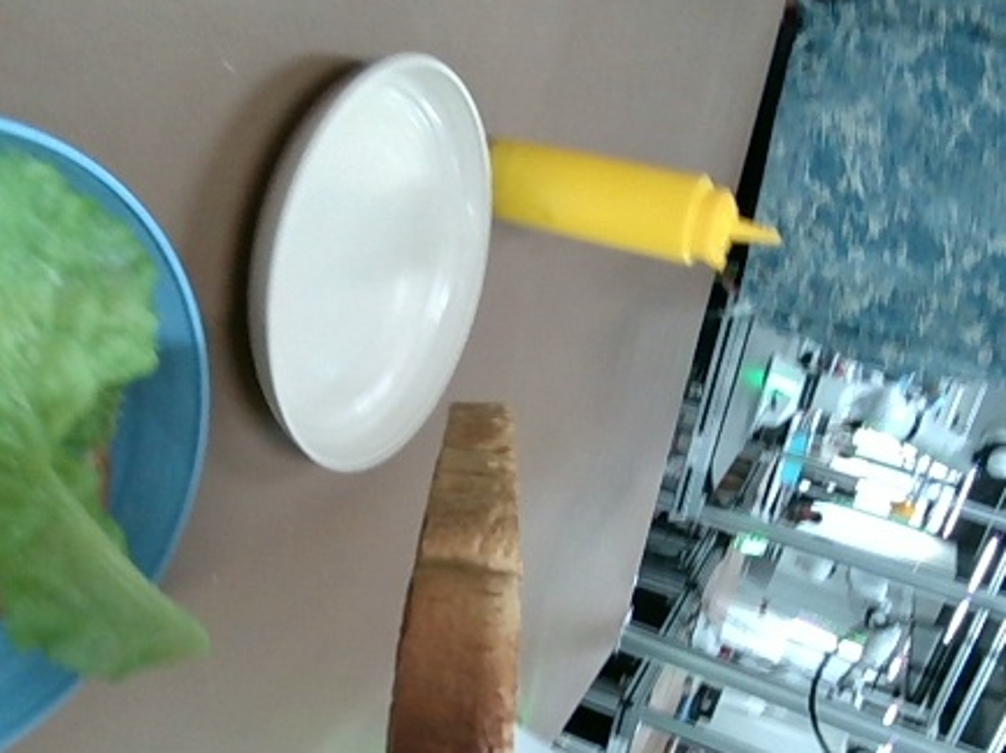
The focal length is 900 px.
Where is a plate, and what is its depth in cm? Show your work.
Pixel: (375, 221)
Opposite edges: (318, 460), (420, 54)
Size in the image = sqrt((420 - 318)^2 + (460 - 54)^2) = 419 px
Real size ≈ 19.5 cm
Depth = focal length * real size / size in the image = 900 * 19.5 / 419 = 41.9 cm
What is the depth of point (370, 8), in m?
0.406
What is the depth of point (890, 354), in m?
1.507
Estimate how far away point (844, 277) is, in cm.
146.4
